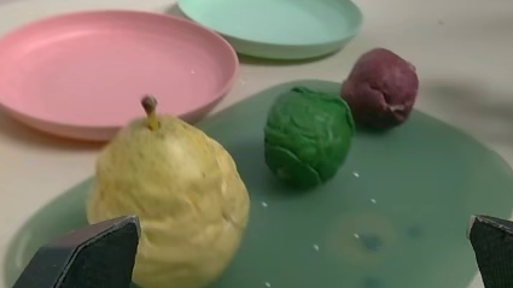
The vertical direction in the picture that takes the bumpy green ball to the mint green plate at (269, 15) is up.
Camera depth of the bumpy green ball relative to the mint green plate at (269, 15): closer.
